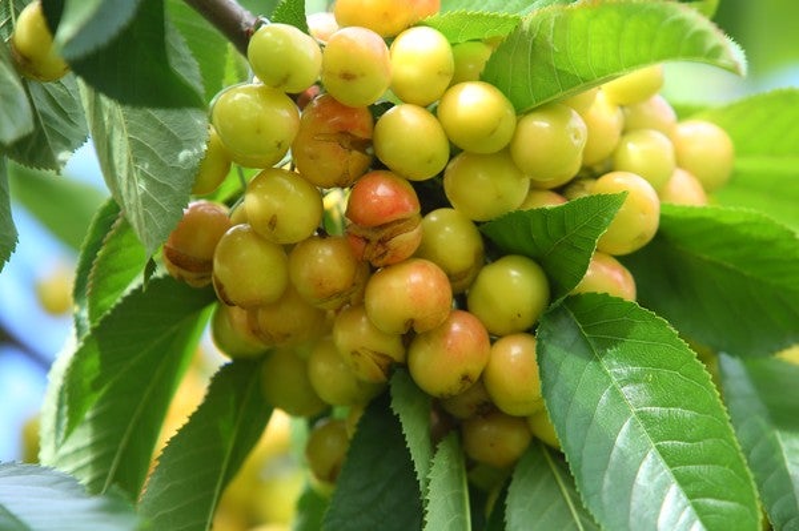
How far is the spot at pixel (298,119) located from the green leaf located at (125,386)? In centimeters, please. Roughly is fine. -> Roughly 10 centimetres.
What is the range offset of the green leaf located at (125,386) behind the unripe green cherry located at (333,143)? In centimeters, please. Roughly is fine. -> Around 7 centimetres, I think.
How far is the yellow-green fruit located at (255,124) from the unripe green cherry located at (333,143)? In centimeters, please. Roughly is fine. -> It comes to 2 centimetres.
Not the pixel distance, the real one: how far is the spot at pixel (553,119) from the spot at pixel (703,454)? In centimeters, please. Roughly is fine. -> About 9 centimetres apart.
